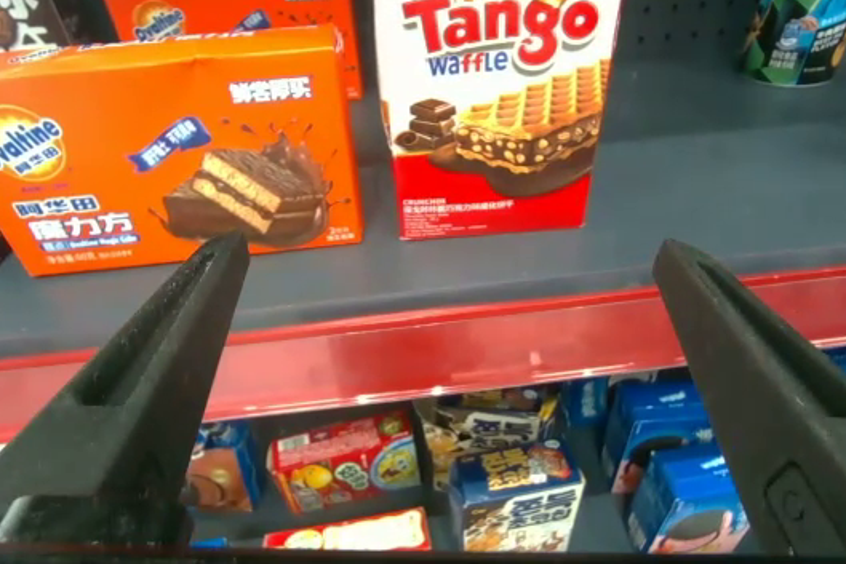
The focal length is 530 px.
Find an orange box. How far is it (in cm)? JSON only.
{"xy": [133, 147], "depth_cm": 23.6}
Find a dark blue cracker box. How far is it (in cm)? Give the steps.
Pixel: (517, 483)
Opposite edges: (450, 496), (581, 496)
Span in the image = 581 - 450 = 131 px
True span ~ 11.5 cm
Depth = focal length * true span / span in the image = 530 * 11.5 / 131 = 46.5 cm
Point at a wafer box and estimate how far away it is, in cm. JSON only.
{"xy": [493, 53], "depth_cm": 21.9}
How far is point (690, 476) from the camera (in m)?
0.474
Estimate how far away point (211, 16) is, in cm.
38.1
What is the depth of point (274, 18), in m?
0.387
